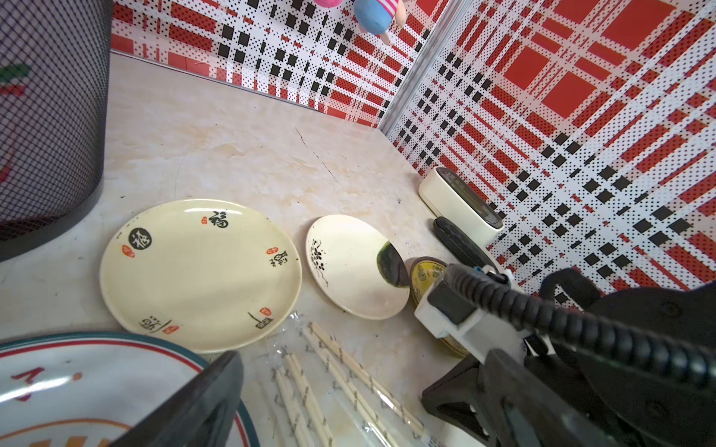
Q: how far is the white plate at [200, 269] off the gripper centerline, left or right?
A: About 14.4 cm to the left, I think.
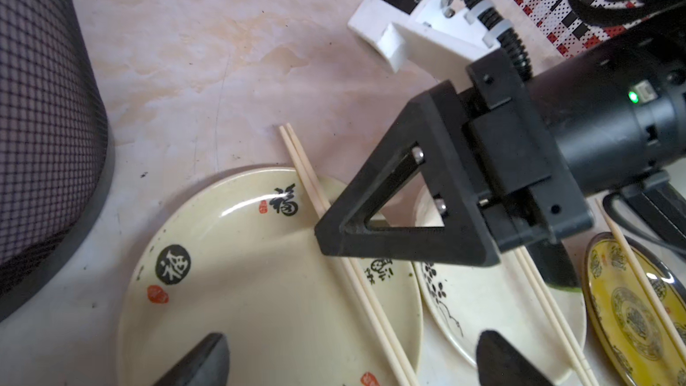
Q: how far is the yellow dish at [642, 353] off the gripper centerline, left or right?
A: About 23.9 cm to the right, I think.
